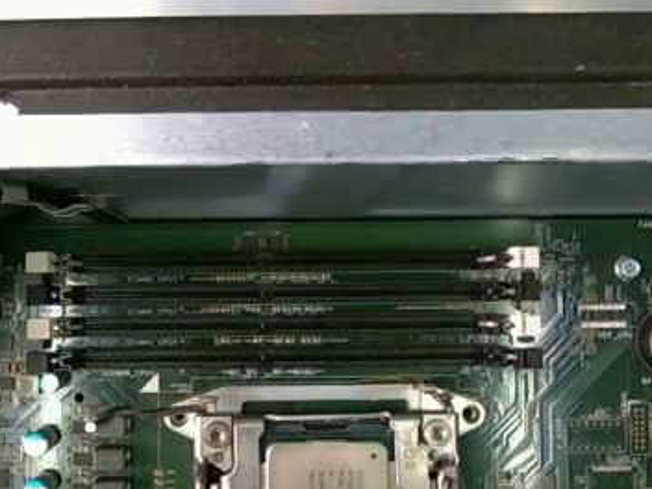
From where the picture was taken, the spot at (641, 371) is about 9.8 inches away.
Along the camera's viewing axis, the cpu cover at (321, 421) is 9.2 inches out.
When the spot at (25, 117) and the spot at (102, 467) are compared by distance to the camera, the closer is the spot at (25, 117).
The spot at (286, 87) lies at roughly 3.6 inches from the camera.
The range from the camera to the spot at (375, 115) is 3.7 inches.
The spot at (315, 69) is at a depth of 3.6 inches.
From where the picture was taken, the spot at (426, 456) is about 9.2 inches away.
The distance of the cpu cover at (321, 421) from the spot at (315, 69) is about 6.4 inches.
